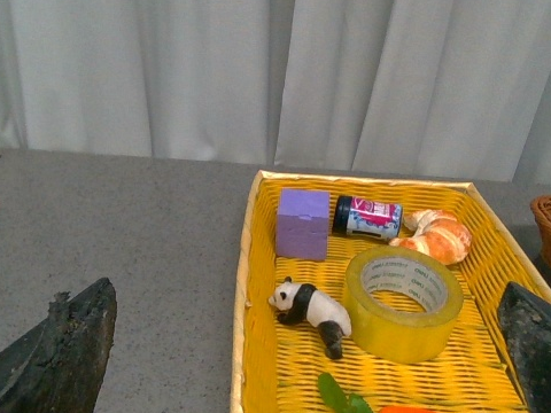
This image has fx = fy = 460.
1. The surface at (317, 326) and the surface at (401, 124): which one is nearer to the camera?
the surface at (317, 326)
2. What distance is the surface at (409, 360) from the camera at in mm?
around 422 mm
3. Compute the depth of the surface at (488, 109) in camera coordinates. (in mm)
around 696 mm
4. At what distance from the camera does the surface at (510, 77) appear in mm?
around 669 mm
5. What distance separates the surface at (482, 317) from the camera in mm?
around 484 mm
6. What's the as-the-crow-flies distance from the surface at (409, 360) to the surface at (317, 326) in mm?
around 90 mm
